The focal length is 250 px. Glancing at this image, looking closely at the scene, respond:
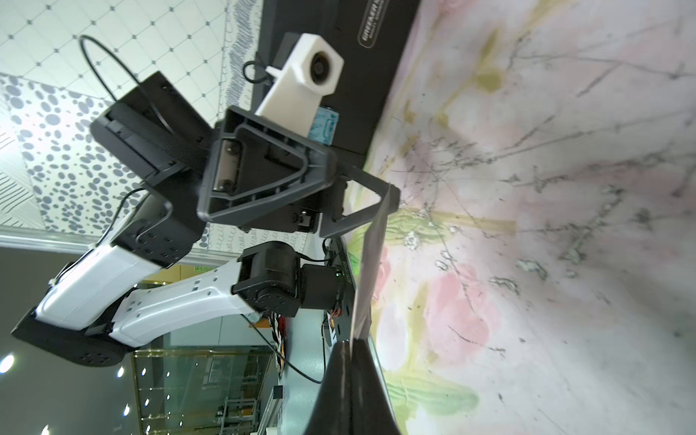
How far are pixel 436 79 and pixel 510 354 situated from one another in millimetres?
231

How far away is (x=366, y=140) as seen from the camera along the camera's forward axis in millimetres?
380

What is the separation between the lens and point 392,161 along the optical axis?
0.318 meters

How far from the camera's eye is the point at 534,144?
0.153 meters

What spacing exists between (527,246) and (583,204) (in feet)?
0.113

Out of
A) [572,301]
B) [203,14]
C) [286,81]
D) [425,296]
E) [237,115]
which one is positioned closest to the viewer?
[572,301]

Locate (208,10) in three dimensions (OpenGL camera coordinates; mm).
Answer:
(-239, 331, -420)

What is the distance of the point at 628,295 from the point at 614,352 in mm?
24

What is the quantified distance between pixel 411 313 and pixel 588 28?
22.0 cm

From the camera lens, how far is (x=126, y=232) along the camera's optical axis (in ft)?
0.790

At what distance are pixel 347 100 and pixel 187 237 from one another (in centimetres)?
24.7

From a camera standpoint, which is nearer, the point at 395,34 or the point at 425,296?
the point at 425,296

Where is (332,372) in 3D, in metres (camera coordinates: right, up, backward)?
(-0.005, -0.044, -0.077)

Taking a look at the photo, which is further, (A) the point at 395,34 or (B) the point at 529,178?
(A) the point at 395,34

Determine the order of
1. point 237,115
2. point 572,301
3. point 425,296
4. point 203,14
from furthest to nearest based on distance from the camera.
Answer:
point 203,14 > point 425,296 > point 237,115 > point 572,301

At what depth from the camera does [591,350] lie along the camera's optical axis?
0.117m

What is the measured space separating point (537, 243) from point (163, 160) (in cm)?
27.0

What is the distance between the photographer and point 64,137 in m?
0.486

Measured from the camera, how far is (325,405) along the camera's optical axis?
0.066 metres

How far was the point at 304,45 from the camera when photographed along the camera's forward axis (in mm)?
180

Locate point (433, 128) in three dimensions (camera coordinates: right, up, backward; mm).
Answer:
(85, 83, -247)

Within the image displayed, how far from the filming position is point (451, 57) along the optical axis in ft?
0.778

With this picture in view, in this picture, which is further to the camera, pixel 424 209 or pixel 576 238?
pixel 424 209
